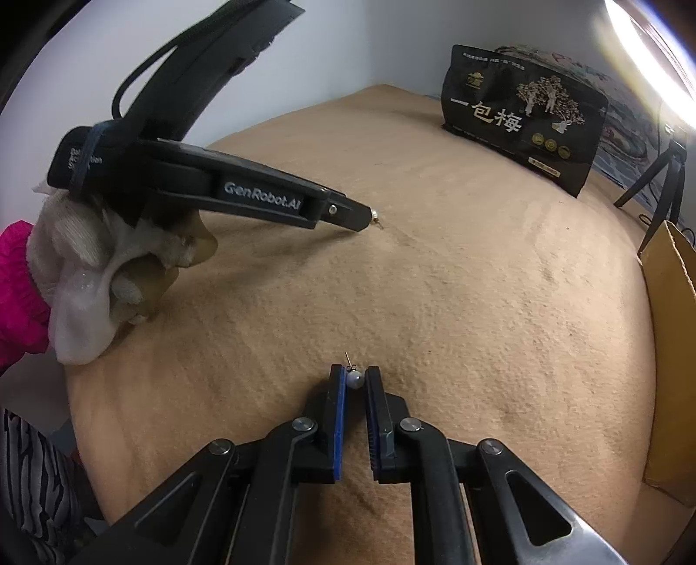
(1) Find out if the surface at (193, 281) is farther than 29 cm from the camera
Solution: no
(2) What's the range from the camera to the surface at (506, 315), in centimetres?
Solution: Approximately 13.7 cm.
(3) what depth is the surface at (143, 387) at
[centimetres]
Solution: About 12.4 cm.
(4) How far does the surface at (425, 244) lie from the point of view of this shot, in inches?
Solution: Depth: 6.9 in.
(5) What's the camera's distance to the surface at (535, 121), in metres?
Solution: It's roughly 0.220 m from the lens.
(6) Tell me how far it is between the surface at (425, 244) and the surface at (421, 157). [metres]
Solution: Straight line: 0.150 m.
